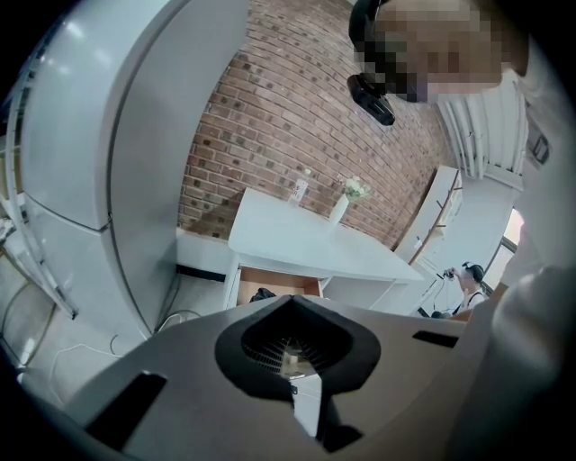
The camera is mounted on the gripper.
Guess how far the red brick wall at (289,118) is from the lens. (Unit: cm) 62.1
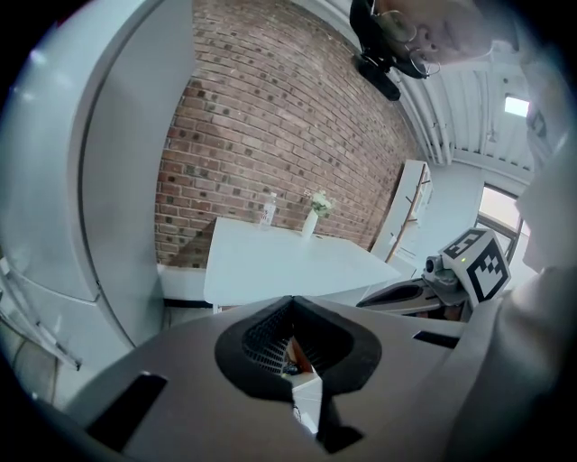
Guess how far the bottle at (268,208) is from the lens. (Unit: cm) 72.9
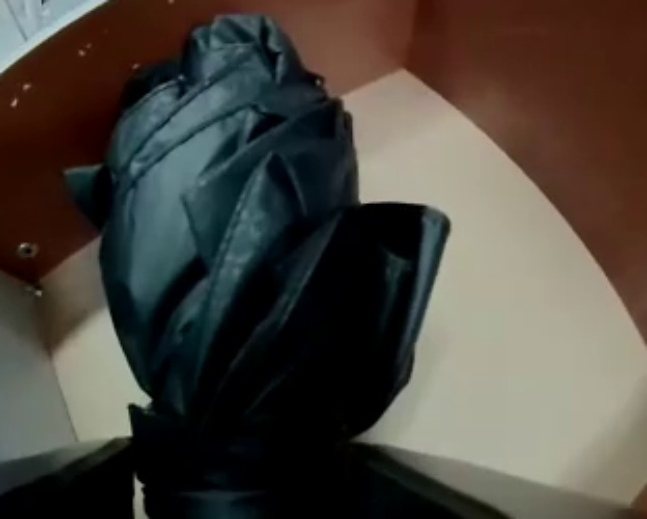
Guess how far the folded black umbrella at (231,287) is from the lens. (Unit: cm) 7.1
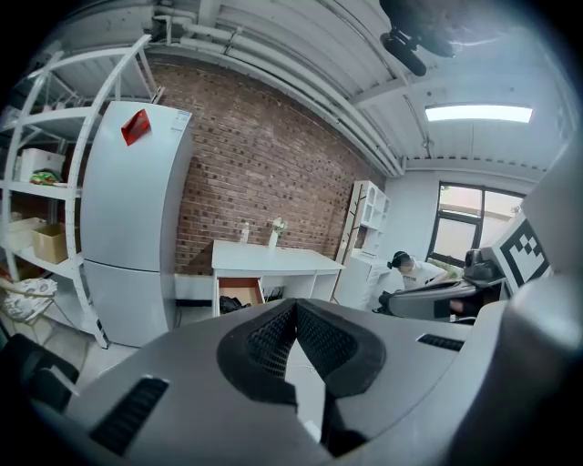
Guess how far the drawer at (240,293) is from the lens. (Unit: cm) 88.1
